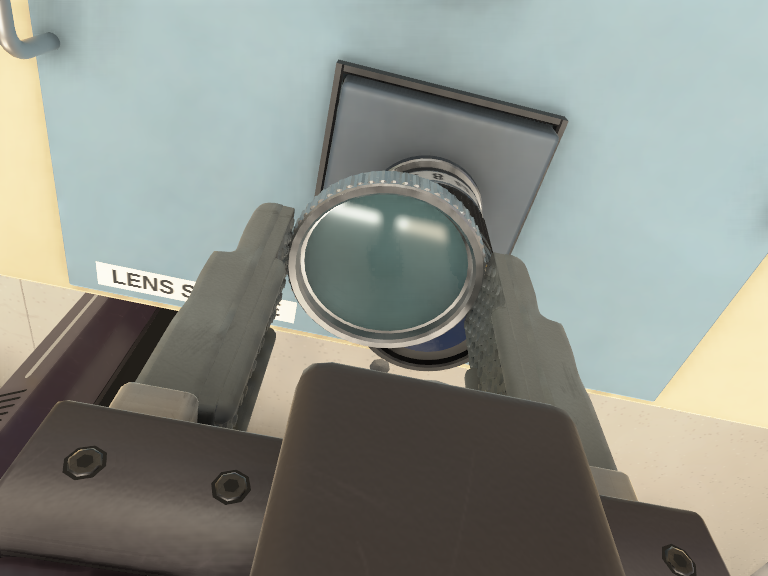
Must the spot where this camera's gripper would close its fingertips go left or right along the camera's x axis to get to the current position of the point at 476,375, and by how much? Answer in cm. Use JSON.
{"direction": "right", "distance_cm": 2.5}

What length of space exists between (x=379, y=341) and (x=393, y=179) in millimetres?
56

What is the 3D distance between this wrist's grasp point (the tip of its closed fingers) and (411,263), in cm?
0.9

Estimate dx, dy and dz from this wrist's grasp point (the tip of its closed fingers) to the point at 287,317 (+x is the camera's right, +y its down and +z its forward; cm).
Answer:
(-6.6, 2.6, 19.4)

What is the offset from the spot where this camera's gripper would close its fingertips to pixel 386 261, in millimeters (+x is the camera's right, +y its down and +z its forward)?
(0, -2, -4)

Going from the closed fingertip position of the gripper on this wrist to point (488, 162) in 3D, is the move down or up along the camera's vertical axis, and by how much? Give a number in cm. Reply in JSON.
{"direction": "up", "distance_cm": 5.8}

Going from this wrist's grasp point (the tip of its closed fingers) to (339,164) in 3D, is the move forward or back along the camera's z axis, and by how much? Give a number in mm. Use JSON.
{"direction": "forward", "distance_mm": 110}

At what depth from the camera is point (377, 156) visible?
0.868 ft

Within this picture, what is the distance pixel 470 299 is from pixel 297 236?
55 mm

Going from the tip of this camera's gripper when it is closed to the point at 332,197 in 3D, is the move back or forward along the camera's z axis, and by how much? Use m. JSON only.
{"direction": "back", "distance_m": 0.019}

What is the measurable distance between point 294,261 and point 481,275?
5.5 cm

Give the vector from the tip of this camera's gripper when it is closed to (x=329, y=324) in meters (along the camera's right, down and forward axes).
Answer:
(-0.018, 0.018, 0.007)

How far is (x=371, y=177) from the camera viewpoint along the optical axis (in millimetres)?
139

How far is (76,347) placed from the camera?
651mm

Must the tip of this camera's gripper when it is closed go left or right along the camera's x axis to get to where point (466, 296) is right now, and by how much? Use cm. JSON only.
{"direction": "right", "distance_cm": 2.5}

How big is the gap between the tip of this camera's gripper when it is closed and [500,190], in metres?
0.14

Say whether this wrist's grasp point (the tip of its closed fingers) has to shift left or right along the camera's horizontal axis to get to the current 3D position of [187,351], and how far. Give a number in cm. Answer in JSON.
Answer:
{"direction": "left", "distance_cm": 3.6}

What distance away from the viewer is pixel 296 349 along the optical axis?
1.48 metres

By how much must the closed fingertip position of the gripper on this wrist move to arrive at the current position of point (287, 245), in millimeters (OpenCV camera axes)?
(-27, -6, -13)

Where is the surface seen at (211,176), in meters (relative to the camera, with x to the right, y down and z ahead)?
(-0.098, -0.063, 0.296)
